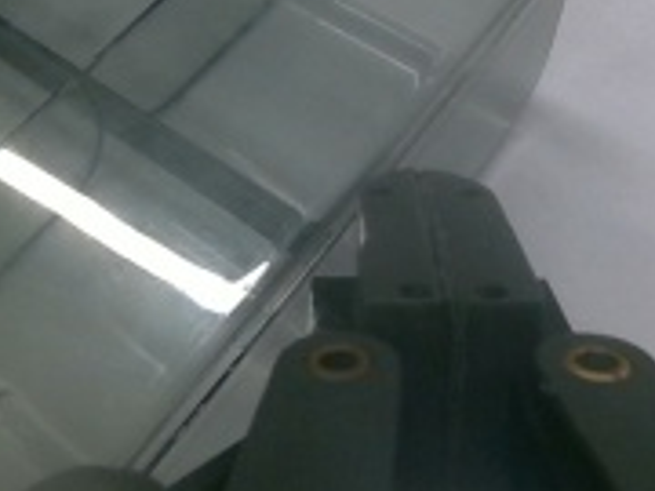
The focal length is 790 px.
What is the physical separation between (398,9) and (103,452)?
108 millimetres

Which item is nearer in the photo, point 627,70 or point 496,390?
point 496,390

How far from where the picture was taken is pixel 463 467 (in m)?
0.082

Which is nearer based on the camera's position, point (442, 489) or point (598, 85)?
point (442, 489)

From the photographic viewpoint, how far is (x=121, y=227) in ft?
0.490

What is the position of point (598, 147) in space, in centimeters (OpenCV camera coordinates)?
(5.4, -1.9, 15.3)

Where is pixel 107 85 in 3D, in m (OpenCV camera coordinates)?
(-0.047, -0.034, 0.168)

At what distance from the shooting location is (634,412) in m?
0.066

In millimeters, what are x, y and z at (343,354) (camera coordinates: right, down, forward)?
(2, 10, 75)

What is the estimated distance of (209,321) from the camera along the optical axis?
0.434 ft

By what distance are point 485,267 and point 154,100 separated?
0.333 feet

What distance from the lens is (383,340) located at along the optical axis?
80 millimetres

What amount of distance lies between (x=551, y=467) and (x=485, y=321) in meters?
0.016

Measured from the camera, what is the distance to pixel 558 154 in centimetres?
15.3

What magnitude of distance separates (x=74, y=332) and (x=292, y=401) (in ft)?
0.250

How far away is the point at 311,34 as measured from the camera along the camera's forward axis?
0.170 meters

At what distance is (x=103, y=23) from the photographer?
0.575 ft

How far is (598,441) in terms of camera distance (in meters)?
0.062

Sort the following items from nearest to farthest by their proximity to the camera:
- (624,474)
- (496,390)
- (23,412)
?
(624,474), (496,390), (23,412)

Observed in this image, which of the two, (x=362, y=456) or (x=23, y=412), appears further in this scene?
(x=23, y=412)

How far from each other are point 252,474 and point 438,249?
3.9cm

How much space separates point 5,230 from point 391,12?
9.2 centimetres

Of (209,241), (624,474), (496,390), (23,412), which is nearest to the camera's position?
(624,474)
